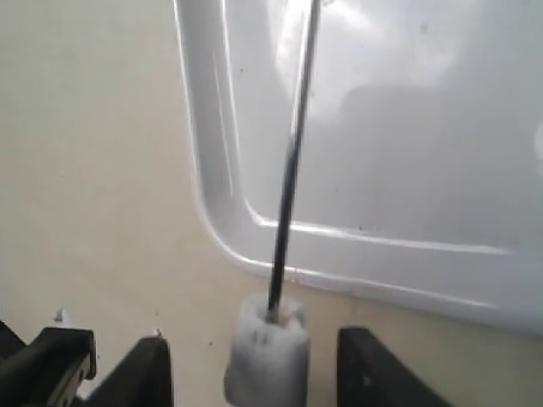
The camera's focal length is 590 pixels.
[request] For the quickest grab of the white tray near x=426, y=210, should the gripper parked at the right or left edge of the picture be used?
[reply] right
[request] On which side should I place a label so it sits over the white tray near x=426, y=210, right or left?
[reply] right
